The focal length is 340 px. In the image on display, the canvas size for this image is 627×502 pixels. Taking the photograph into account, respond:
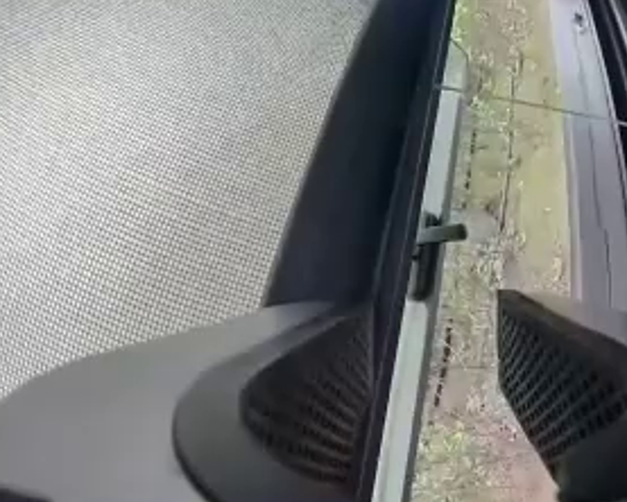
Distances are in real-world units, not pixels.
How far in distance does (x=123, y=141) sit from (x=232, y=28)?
188 mm

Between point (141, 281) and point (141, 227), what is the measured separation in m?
0.050

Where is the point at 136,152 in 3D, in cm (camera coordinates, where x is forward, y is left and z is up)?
(34.0, 17.9, 8.6)

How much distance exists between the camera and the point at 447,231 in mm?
366

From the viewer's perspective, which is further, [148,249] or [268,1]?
[268,1]

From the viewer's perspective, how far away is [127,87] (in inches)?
13.07

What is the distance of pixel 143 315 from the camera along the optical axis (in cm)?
34.4

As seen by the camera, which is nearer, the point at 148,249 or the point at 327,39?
the point at 148,249

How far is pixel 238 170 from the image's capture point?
0.386 metres

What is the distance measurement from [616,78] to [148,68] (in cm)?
47.2

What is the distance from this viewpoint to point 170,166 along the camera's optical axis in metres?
0.355

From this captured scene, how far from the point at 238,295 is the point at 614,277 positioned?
34.3cm

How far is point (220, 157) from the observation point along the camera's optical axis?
37.7 cm

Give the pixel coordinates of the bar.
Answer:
(379, 148)

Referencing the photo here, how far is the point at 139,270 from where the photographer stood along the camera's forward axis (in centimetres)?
34.4

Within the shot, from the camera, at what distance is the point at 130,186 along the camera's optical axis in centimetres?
33.8

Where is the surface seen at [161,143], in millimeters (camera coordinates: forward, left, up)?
(350, 159, 99)
